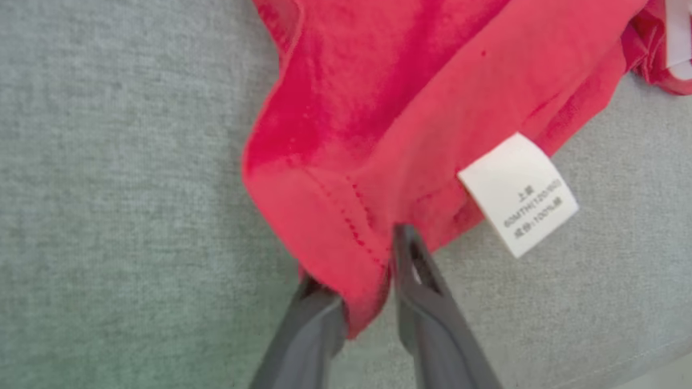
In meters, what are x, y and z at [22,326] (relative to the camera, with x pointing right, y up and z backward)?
(-0.065, -0.027, -0.081)

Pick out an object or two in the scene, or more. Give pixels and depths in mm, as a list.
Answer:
- garment [427,60]: 130 mm

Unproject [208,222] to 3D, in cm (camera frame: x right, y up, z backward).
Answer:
(-3.4, -0.7, -9.9)

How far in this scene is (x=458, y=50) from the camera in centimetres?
13.5

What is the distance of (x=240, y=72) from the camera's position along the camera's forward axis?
101 mm

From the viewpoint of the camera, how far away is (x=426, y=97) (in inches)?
4.61

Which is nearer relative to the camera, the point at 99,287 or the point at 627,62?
the point at 99,287

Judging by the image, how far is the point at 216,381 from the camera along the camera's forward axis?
0.100 metres

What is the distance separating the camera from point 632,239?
0.193m

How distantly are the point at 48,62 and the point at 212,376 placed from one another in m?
0.079

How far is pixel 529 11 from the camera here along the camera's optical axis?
0.131 metres

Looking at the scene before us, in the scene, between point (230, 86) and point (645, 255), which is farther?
point (645, 255)

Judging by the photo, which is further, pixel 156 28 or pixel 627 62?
pixel 627 62

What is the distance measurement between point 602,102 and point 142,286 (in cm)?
19.5

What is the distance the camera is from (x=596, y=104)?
174 mm

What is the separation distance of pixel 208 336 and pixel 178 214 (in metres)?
0.030

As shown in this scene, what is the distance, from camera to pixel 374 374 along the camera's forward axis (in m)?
0.122

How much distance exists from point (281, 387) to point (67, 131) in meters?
0.068
